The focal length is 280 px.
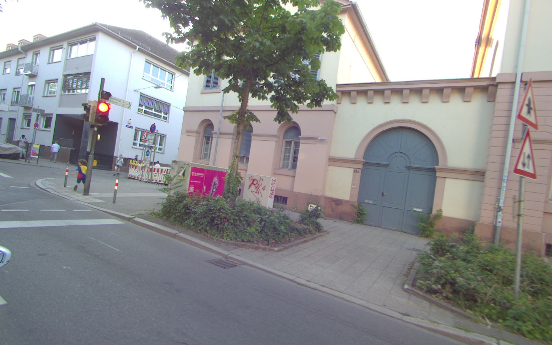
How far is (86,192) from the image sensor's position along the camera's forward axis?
32.1ft

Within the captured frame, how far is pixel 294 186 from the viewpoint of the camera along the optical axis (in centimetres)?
1263

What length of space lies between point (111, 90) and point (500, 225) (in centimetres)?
2684

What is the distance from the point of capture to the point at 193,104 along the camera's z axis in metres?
16.4

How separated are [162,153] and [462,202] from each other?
2594cm

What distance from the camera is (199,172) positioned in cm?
873

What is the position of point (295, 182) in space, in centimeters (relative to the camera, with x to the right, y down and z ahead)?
(81, 8, 1262)

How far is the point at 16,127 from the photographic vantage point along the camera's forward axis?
29.5 m

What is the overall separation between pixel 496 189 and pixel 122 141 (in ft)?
85.8

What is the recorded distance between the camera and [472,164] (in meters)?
9.69

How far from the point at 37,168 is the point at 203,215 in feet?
54.2

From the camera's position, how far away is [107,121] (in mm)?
9713

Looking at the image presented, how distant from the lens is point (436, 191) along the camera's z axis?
33.4 feet

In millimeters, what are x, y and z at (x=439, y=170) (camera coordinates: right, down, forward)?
(5792, -332, 10123)

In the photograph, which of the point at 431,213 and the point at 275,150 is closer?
the point at 431,213

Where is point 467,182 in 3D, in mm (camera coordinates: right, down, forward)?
(6533, 86, 9740)

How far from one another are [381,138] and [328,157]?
2.25 meters

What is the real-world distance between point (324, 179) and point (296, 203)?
1580 millimetres

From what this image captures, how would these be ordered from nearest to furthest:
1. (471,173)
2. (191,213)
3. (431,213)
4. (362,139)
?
(191,213), (471,173), (431,213), (362,139)

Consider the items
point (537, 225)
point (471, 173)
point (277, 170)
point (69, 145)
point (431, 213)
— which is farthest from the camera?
point (69, 145)

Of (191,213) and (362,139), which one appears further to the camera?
(362,139)

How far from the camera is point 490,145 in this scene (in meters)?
9.26

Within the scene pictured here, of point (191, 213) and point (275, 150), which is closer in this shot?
point (191, 213)
